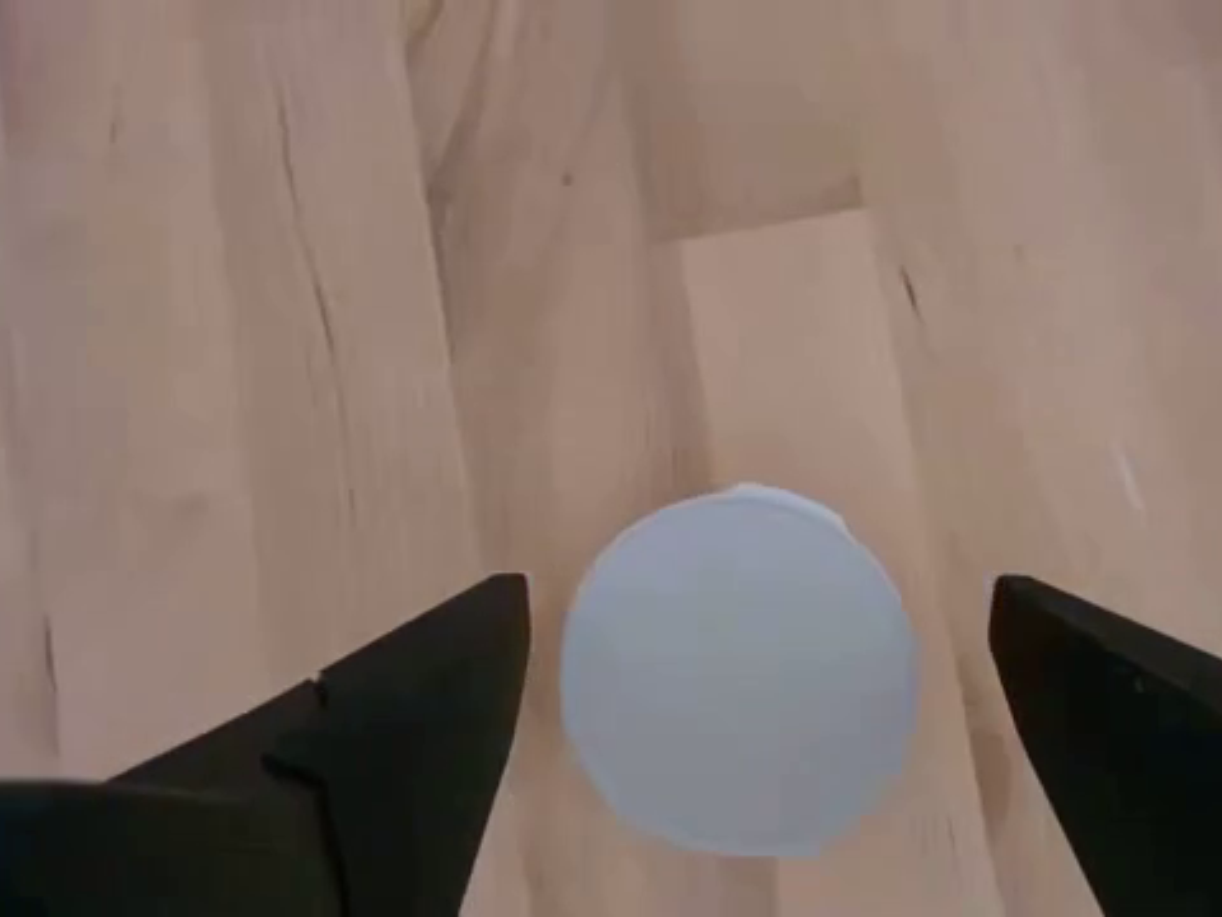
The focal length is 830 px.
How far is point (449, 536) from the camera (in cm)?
17.0
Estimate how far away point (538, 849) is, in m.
0.16
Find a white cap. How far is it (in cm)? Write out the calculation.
Pixel: (739, 650)
Opposite edges: (738, 487), (738, 852)
Apparent size = 852 − 487 = 365 px
Physical size ≈ 4.5 cm
Depth = focal length × physical size / apparent size = 830 × 4.5 / 365 = 10.2 cm
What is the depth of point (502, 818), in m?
0.17
